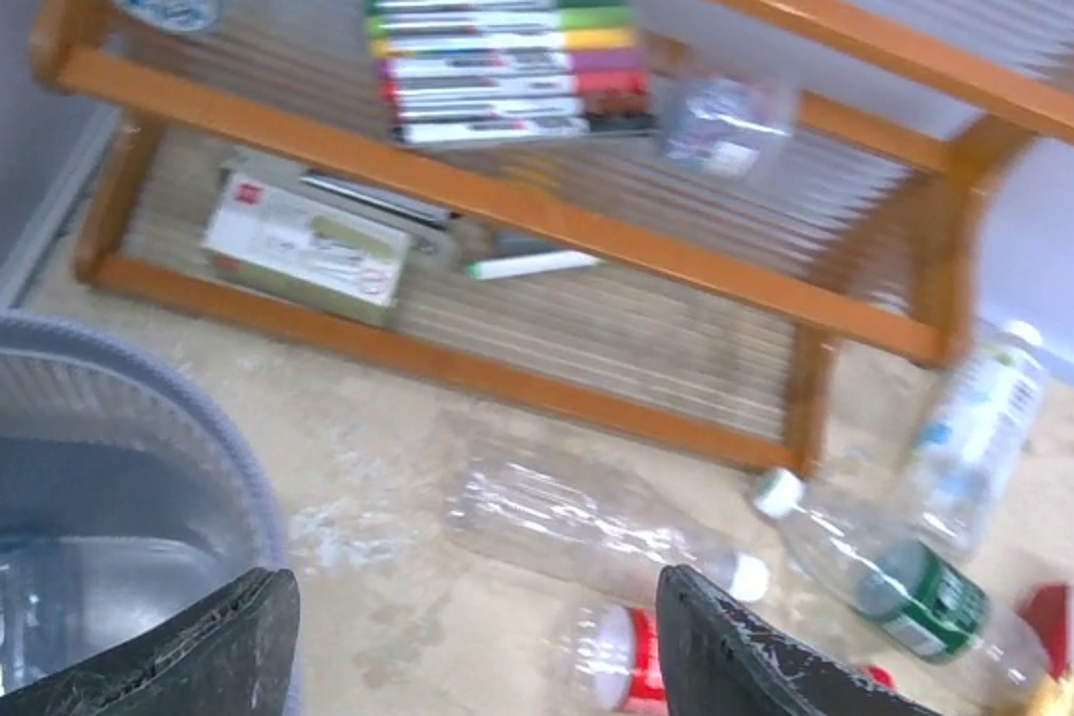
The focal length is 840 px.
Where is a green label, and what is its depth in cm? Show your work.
Location: (935, 626)
Edges: (908, 649), (961, 575)
Size in pixels = sqrt((961 - 908)^2 + (649 - 575)^2) = 91 px
Actual size ≈ 6.0 cm
Distance from the camera = focal length * actual size / size in pixels = 840 * 6.0 / 91 = 55.4 cm
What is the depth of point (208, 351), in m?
0.522
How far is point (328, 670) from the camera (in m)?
0.497
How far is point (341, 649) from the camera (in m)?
0.502
